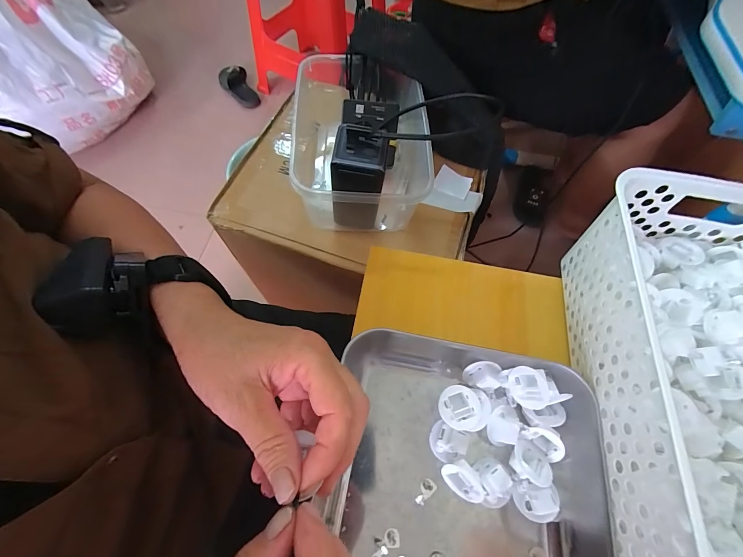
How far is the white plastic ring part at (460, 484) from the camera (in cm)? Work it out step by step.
Edge pixels: (445, 464), (482, 502)
True size: about 4.1 cm
Size in pixels = sqrt((482 - 445)^2 + (502 - 464)^2) = 53 px
Focal length: about 320 px
Depth = focal length * true size / size in pixels = 320 * 4.1 / 53 = 24.8 cm
